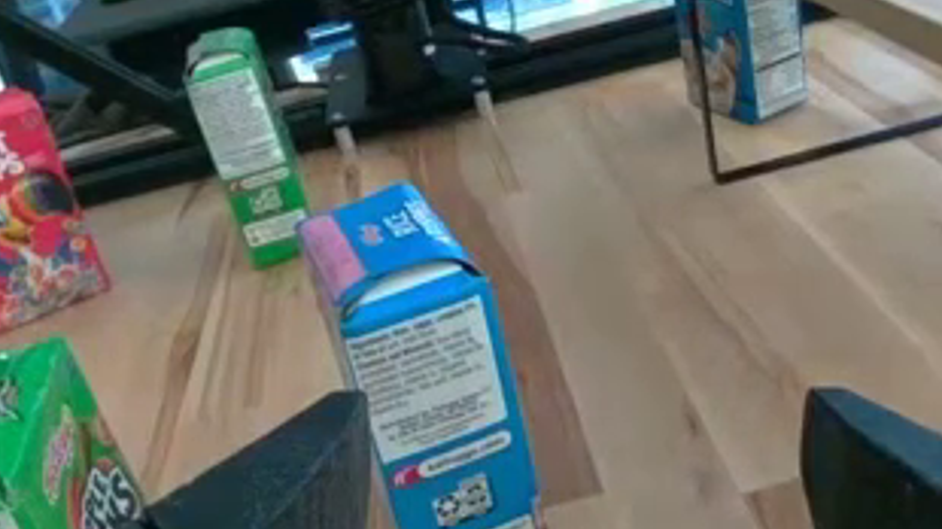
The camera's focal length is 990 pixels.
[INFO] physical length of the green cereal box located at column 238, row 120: 13.6 centimetres
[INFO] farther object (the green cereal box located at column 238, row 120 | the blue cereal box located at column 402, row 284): the green cereal box
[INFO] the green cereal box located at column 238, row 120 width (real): 4.2 centimetres
